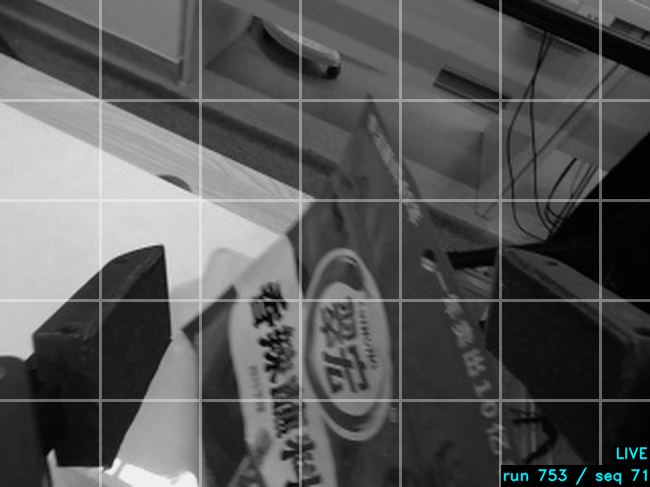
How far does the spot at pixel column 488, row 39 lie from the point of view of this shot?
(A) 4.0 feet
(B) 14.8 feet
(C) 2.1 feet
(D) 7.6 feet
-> A
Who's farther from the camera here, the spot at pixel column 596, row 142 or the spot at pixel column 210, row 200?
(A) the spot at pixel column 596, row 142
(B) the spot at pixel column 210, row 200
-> A
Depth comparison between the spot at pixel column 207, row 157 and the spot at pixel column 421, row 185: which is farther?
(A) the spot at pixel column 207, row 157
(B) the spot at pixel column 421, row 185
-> B
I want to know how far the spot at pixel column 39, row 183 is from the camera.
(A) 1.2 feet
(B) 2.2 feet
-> A
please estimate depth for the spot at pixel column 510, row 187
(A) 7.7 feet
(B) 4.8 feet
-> B
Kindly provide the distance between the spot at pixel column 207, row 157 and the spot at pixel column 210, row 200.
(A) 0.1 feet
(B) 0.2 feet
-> B
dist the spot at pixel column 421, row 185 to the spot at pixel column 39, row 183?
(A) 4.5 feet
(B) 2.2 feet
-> A
